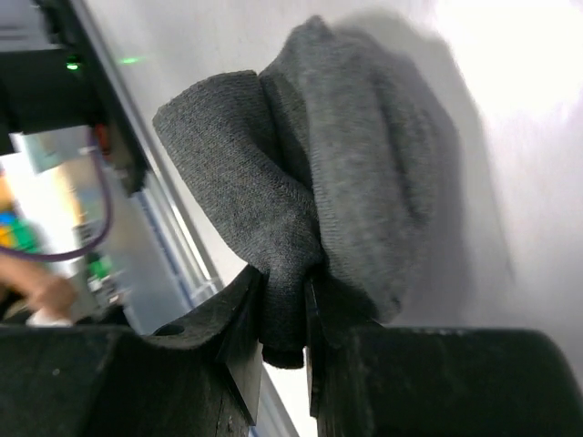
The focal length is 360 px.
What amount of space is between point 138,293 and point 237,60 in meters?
0.463

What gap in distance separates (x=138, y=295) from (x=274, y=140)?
0.479 metres

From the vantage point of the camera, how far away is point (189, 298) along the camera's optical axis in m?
0.309

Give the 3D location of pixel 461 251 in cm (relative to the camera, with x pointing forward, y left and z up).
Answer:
(9.6, -4.4, -0.9)

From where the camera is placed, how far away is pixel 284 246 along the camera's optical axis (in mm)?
108

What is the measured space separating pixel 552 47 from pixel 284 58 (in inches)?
2.70

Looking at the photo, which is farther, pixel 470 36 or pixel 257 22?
pixel 257 22

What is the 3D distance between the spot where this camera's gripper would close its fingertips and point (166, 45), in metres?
0.137

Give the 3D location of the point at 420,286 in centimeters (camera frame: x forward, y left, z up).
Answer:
(11.1, -3.8, -2.2)

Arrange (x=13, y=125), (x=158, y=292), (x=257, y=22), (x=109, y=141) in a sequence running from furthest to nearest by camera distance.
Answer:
(x=158, y=292)
(x=109, y=141)
(x=13, y=125)
(x=257, y=22)

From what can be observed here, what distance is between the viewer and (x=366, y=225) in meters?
0.088

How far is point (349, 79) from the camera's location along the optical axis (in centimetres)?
8.6

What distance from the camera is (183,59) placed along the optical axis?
182 millimetres

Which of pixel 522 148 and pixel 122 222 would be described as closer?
pixel 522 148

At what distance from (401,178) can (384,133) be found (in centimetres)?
1.2

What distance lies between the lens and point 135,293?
0.535m

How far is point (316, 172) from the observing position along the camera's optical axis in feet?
0.308

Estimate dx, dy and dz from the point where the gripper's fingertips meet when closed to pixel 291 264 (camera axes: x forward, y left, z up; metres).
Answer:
(-0.042, -0.003, 0.004)

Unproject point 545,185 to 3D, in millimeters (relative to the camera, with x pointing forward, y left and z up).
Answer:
(75, -52, 7)

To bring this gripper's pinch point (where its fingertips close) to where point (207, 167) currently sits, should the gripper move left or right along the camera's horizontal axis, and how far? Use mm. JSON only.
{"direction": "left", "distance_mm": 24}

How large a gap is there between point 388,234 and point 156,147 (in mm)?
219

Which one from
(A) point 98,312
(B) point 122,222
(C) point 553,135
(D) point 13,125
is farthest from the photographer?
(A) point 98,312

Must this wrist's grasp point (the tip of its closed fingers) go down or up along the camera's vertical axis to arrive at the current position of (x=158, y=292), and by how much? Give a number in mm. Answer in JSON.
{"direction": "down", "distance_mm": 66}

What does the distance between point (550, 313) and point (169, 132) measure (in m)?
0.116

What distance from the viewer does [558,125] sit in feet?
0.229

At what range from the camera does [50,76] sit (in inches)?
10.79

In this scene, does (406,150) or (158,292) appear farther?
(158,292)
